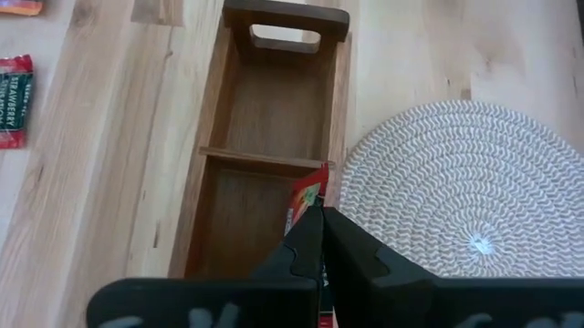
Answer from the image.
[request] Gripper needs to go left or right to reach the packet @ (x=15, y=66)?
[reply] left
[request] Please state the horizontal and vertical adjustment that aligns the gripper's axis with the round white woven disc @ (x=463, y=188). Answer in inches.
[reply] 4.1in right; 1.1in down
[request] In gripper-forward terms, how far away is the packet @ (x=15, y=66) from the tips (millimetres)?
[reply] 122mm
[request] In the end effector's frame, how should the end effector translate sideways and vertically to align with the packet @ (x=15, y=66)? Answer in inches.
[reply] 8.1in left; 1.9in up
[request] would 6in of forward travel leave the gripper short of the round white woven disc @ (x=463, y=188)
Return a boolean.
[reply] false
